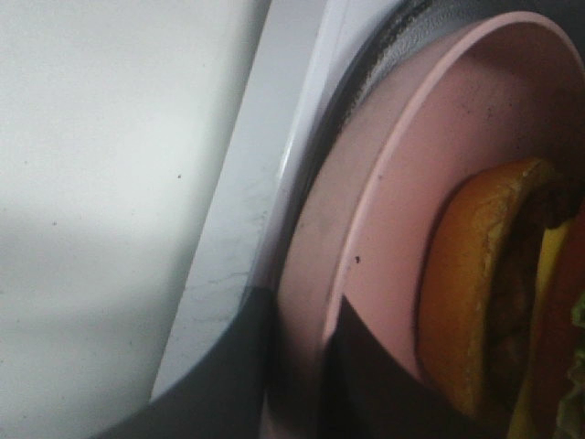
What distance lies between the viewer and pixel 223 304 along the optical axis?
0.417 ft

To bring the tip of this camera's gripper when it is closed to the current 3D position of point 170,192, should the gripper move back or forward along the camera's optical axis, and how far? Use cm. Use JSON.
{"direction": "forward", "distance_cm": 3.9}

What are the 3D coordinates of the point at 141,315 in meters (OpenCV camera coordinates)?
(-0.052, 0.039, 0.159)

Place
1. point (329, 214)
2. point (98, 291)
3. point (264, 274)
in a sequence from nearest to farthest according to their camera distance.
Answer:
point (329, 214) < point (264, 274) < point (98, 291)

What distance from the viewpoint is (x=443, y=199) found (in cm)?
18.0

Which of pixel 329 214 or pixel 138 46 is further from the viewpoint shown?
pixel 138 46

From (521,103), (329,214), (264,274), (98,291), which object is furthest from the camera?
(521,103)

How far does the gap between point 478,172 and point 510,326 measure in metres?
0.062

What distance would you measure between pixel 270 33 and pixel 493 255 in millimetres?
107

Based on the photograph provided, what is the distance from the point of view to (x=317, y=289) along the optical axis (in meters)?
0.092

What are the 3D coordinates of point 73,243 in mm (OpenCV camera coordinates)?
(-67, 13, 140)

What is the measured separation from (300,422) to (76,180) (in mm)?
96

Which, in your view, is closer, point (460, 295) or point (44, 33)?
point (44, 33)

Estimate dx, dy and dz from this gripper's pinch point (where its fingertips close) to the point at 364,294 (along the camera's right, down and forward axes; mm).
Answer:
(25, 1, 42)

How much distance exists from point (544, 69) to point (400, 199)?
69 millimetres

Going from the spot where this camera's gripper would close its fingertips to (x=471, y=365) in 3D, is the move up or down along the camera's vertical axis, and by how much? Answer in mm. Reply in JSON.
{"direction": "down", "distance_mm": 26}

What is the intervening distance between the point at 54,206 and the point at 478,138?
15.3 cm

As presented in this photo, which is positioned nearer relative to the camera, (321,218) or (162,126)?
(321,218)

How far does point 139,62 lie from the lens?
146mm

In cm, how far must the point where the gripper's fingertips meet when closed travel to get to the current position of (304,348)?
2.8

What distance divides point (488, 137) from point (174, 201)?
0.408 feet

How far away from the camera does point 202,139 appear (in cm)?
16.5

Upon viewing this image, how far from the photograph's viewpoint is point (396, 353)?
6.89 inches

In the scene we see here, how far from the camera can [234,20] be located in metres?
0.167

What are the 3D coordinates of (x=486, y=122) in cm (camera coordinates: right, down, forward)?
(7.6, -3.1, 17.9)

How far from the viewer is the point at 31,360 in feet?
0.448

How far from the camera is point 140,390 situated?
162 millimetres
